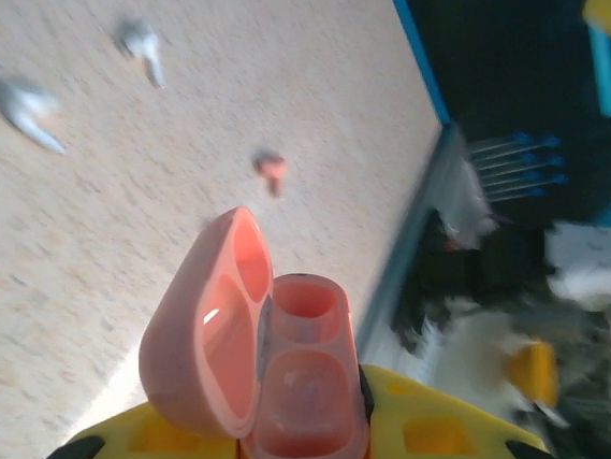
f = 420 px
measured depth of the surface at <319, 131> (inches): 15.4
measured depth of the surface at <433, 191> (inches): 23.3
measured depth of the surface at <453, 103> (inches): 27.1
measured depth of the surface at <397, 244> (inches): 19.3
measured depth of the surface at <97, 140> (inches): 8.8
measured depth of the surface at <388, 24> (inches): 21.2
